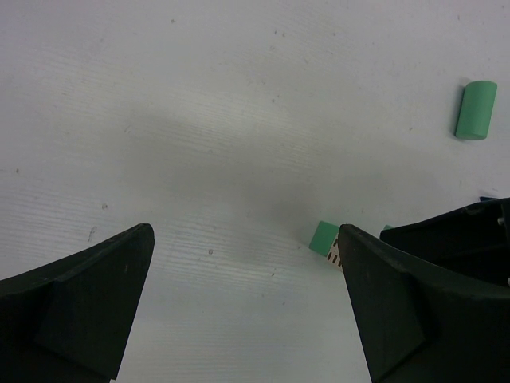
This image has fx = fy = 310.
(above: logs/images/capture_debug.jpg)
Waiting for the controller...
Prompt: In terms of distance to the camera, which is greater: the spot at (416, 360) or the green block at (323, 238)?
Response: The green block at (323, 238)

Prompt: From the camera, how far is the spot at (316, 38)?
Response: 27.9 cm

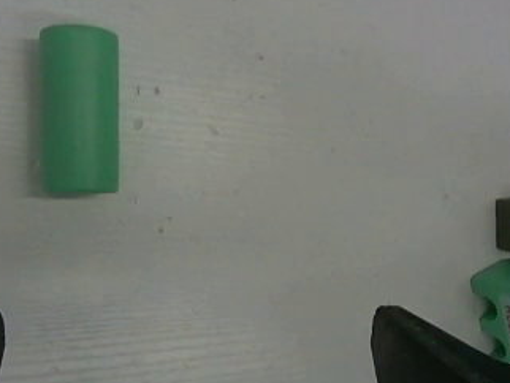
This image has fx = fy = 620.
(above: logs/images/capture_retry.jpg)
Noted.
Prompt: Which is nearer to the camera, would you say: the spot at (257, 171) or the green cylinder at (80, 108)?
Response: The green cylinder at (80, 108)

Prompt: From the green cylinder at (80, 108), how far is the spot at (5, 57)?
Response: 3.8 cm

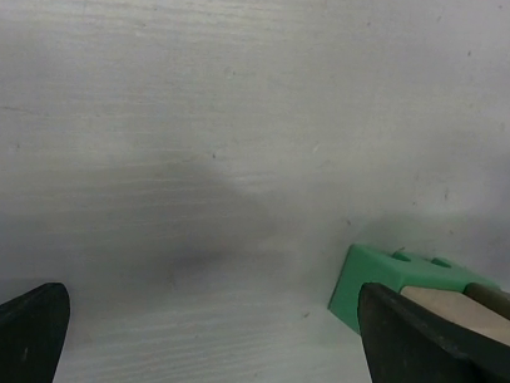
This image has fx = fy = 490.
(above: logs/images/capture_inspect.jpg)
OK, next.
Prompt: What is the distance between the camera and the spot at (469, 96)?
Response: 19.5 cm

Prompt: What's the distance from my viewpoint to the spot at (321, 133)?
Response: 16.8 cm

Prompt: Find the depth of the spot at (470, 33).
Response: 18.7 cm

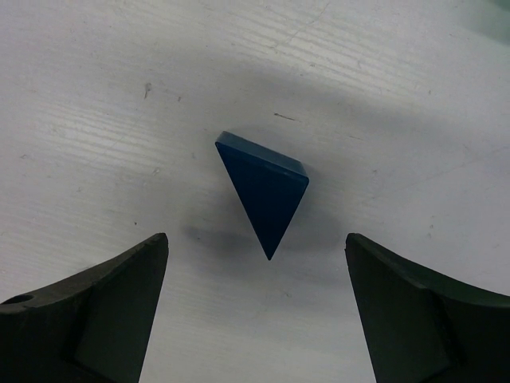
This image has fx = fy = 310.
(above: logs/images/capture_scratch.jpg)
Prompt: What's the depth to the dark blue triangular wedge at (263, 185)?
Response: 12.1 cm

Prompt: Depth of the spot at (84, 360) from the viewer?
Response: 7.8 cm

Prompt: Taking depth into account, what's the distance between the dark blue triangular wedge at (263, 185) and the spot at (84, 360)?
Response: 7.7 cm

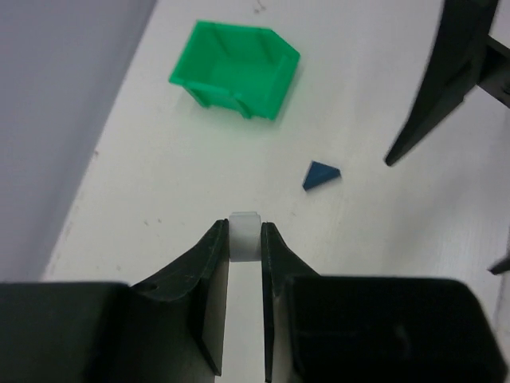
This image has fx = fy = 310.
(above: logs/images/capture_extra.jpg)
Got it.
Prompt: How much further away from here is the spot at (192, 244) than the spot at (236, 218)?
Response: 35.4 cm

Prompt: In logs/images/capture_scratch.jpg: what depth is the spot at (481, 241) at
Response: 15.7 cm

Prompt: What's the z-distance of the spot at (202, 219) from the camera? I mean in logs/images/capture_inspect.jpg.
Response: 15.6 cm

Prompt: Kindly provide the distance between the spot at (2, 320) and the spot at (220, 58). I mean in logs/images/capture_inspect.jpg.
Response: 9.1 cm

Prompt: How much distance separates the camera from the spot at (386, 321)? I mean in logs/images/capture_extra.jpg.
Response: 3.0 cm

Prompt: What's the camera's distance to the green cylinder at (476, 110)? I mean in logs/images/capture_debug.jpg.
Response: 33.4 cm

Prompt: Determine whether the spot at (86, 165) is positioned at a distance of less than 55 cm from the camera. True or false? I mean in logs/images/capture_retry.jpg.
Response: True

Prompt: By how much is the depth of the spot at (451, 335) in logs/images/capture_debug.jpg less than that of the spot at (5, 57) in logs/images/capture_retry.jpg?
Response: 16.7 cm

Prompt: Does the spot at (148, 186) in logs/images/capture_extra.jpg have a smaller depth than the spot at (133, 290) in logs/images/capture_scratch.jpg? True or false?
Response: False

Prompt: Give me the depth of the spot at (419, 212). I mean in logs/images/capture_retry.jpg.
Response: 32.6 cm

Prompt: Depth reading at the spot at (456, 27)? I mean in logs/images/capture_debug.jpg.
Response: 33.7 cm

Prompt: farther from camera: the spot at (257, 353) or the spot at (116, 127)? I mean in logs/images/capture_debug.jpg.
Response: The spot at (257, 353)

